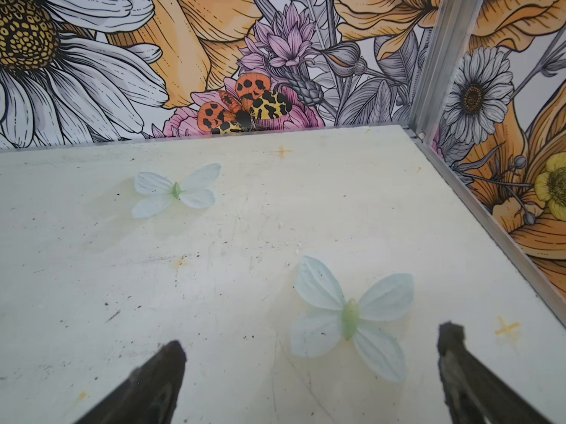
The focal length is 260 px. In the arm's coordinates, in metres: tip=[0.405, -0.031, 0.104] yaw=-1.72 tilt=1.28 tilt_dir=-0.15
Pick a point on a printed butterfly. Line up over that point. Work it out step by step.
Printed butterfly: pixel (349, 318)
Spot straight below the gripper: (308, 412)
Offset right in the picture ≈ 0.033 m
Offset up in the picture ≈ 0.057 m
Picture right, in the arm's axes = (cos(yaw), sin(yaw)) = (cos(-1.72), sin(-1.72)) = (-0.149, -0.989)
Picture up, in the arm's axes = (-sin(yaw), cos(yaw)) = (0.989, -0.149)
Move = offset right * picture right + offset up * picture up = 0.033 * (-0.149, -0.989) + 0.057 * (0.989, -0.149) = (0.051, -0.041) m
New position = tip + move = (0.405, -0.031) + (0.051, -0.041) = (0.456, -0.072) m
Distance to move = sqrt(0.051^2 + (-0.041)^2) = 0.065 m
Lined up already (within 0.02 m)? 0.065 >= 0.02, so no
